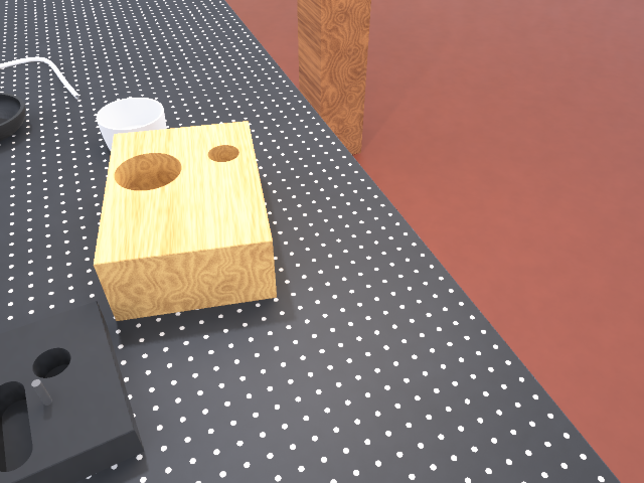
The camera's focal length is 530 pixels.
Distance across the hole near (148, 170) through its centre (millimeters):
51
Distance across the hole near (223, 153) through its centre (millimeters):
25
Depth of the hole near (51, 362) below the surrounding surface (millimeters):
18
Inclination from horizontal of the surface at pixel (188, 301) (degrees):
90
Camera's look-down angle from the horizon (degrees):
43
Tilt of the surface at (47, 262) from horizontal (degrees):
0
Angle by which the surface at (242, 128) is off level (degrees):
0
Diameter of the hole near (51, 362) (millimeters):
22
